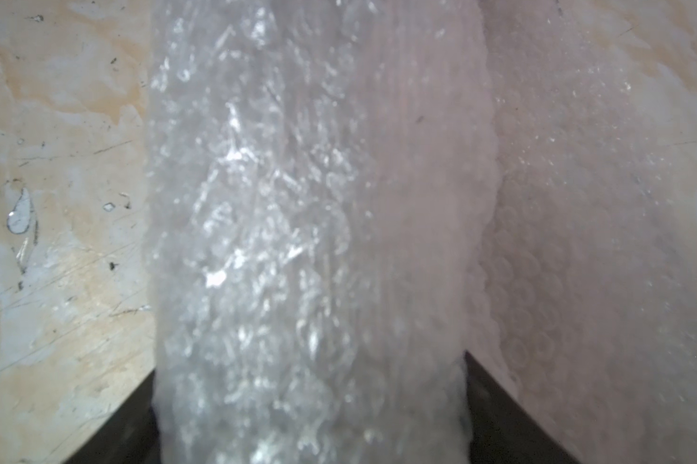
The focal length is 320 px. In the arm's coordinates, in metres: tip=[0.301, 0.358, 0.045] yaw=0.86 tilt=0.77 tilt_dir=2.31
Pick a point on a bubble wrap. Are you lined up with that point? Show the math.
Bubble wrap: at (617, 366)
Going straight down, the gripper lands at: (304, 352)
Gap right in the picture ≈ 0.134 m
Gap up in the picture ≈ -0.006 m
Picture right, in the arm's axes = (cos(yaw), sin(yaw)) = (cos(0.86), sin(0.86)) = (0.652, 0.758)
Picture up, in the arm's axes = (-sin(yaw), cos(yaw)) = (-0.758, 0.652)
Move = gap right * picture right + gap up * picture up = 0.134 * (0.652, 0.758) + (-0.006) * (-0.758, 0.652) = (0.092, 0.098) m
Target = tip + move = (0.301, 0.358) + (0.092, 0.098) = (0.393, 0.456) m
Length of the move = sqrt(0.092^2 + 0.098^2) = 0.134 m
Lined up (within 0.02 m)? 0.134 >= 0.02, so no
